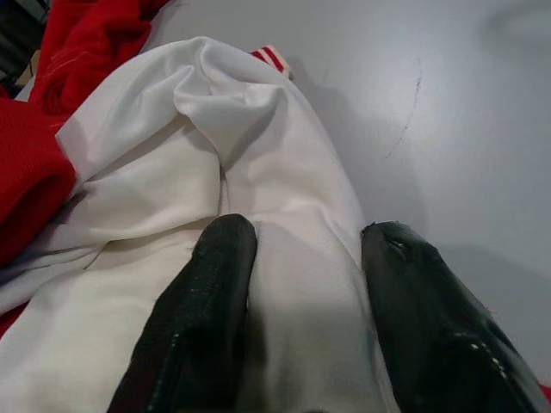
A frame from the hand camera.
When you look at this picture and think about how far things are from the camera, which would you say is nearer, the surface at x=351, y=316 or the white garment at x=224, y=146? The surface at x=351, y=316
